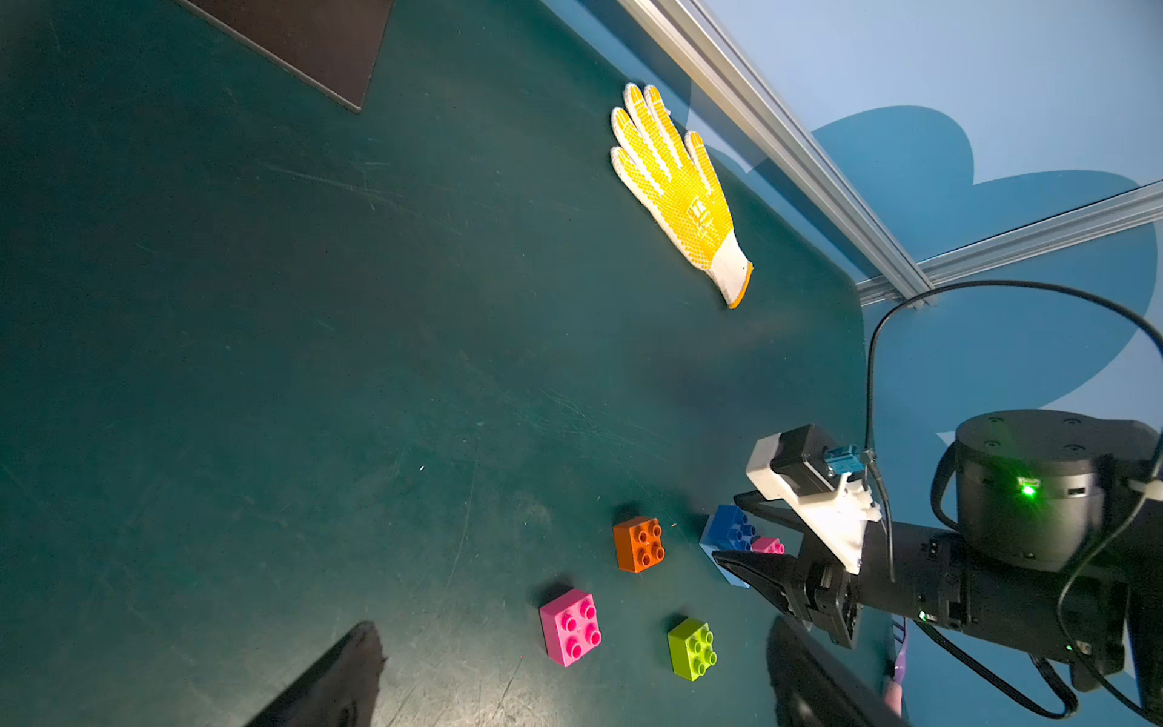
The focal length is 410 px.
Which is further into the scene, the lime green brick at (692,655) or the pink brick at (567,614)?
The lime green brick.
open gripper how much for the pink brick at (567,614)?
35 mm.
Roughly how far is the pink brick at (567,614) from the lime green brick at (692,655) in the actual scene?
139 mm.
